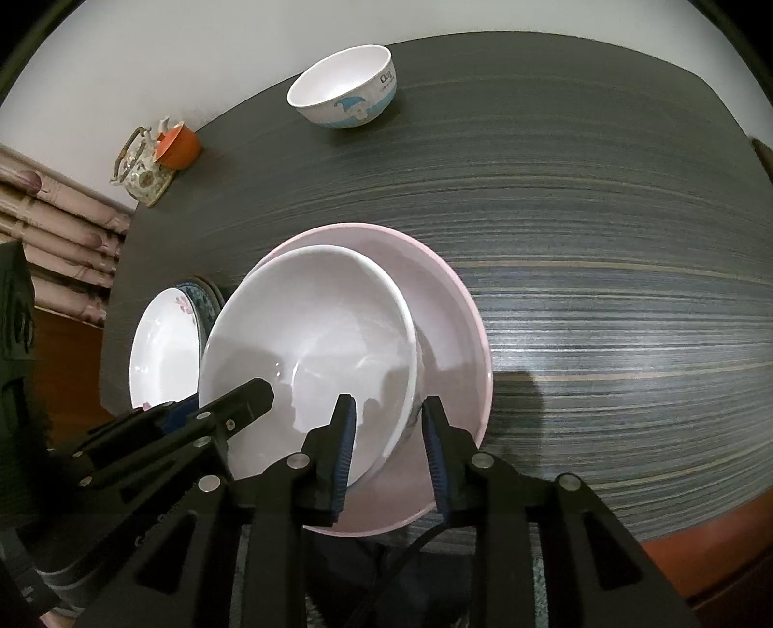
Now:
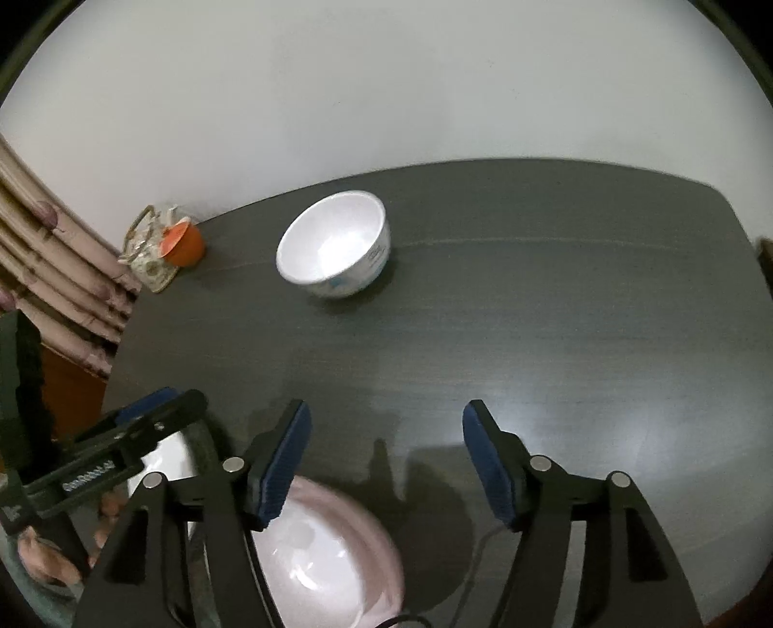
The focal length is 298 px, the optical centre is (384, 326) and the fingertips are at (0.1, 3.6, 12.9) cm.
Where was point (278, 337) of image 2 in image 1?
[288, 179]
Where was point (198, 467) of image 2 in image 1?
[205, 334]
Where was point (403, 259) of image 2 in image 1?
[409, 96]
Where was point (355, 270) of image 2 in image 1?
[366, 89]
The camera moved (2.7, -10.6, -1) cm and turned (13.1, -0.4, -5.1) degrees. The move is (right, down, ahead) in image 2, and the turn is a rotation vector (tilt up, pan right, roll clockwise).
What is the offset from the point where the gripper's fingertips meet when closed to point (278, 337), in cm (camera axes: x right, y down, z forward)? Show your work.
Same point in image 1: (288, 179)
Lens distortion: too large to triangulate
Depth ≈ 30.8 cm
Right of the camera ≈ -11.5 cm
Down from the camera ≈ 1.2 cm
Offset = (right, down, depth) - fingertips = (-11.5, 1.2, 30.8) - (0.1, 3.6, 12.9) = (-11.6, -2.4, 17.9) cm
If I closed now, would that point be between the fingertips? no
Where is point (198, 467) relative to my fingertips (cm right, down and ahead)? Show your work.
Same point in image 1: (205, 334)
Lens distortion: too large to triangulate
Depth ≈ 23.0 cm
Right of the camera ≈ -18.6 cm
Down from the camera ≈ 14.2 cm
Offset = (right, down, depth) - fingertips = (-18.6, 14.2, 23.0) - (0.1, 3.6, 12.9) = (-18.7, 10.6, 10.1) cm
If I closed now, would that point be between the fingertips? no
